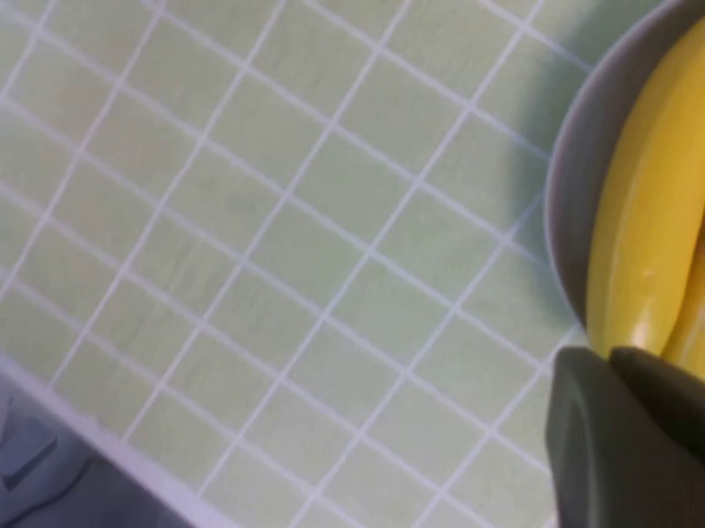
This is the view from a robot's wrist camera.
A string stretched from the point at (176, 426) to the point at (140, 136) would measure 14.6 cm.
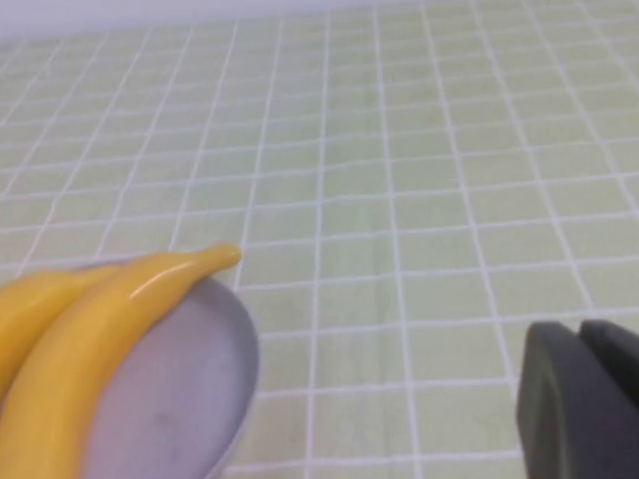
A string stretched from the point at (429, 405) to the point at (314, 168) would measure 22.2 cm.
